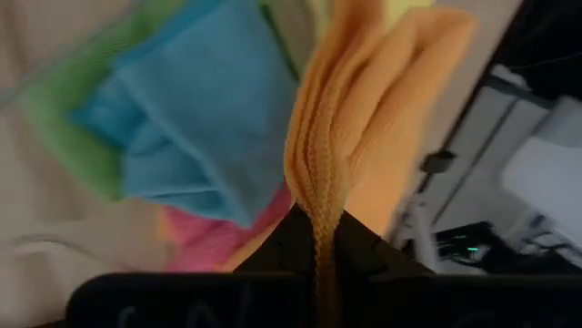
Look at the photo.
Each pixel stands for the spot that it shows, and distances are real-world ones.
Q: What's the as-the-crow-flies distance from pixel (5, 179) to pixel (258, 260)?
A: Approx. 8.9 in
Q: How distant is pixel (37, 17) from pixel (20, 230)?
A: Approx. 6.2 in
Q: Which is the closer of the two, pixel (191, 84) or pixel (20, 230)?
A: Pixel (191, 84)
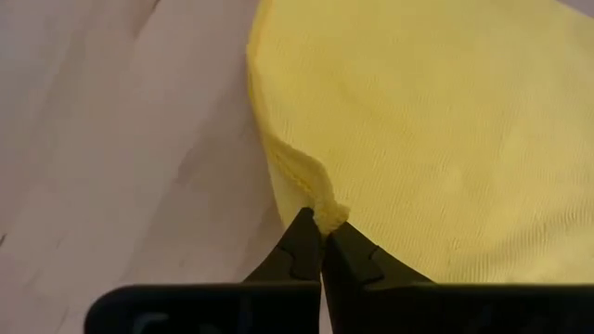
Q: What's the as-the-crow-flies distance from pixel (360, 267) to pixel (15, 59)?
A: Approx. 6.5 in
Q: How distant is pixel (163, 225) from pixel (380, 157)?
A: Approx. 4.3 in
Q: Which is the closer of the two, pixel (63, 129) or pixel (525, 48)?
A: Pixel (63, 129)
